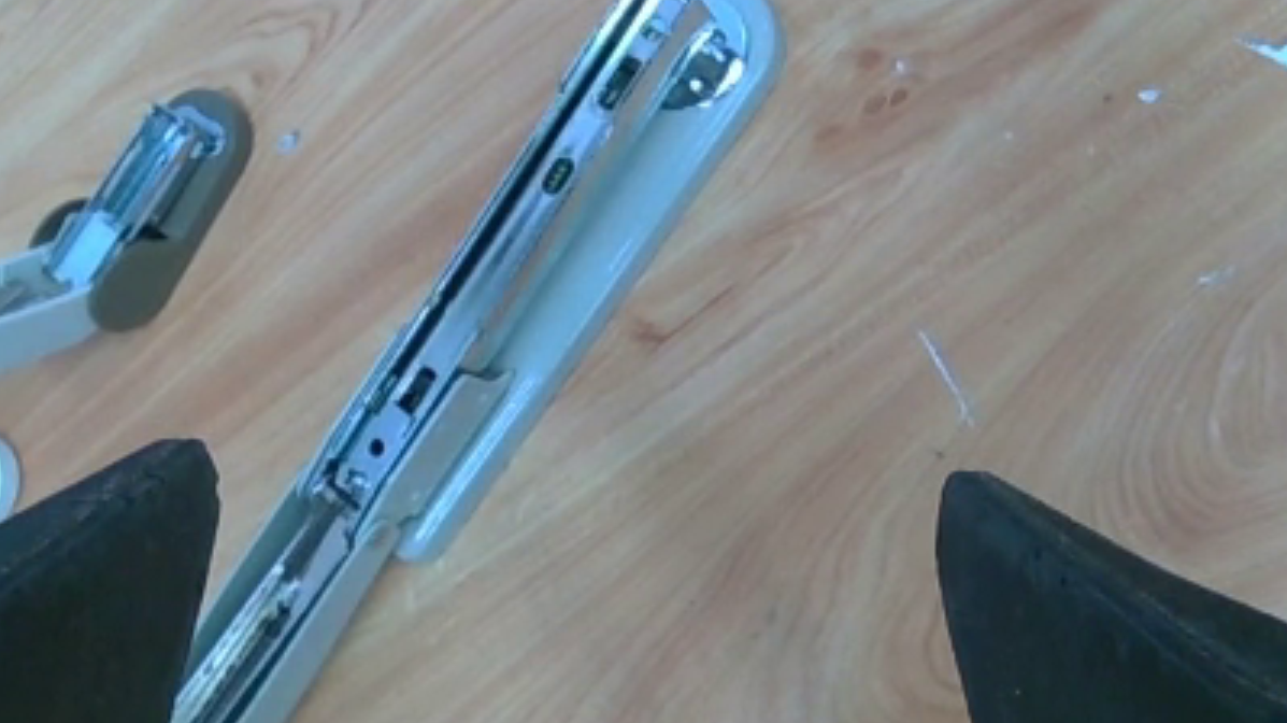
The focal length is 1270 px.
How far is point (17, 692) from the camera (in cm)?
10.0
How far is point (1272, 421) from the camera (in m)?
0.24
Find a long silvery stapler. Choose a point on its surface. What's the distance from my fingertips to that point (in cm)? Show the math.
Where the fingertips would meet: at (568, 485), depth ≈ 14.9 cm
Long silvery stapler: at (678, 66), depth ≈ 27.7 cm
Ahead = object depth - fingertip depth = 27.7 - 14.9 = 12.8 cm
Right of the fingertips ≈ 2.4 cm
Down from the fingertips ≈ -7.6 cm
Total distance = √(ahead² + right² + down²) = √(12.8² + 2.4² + (-7.6)²) = 15.1 cm
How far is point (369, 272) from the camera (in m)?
0.31
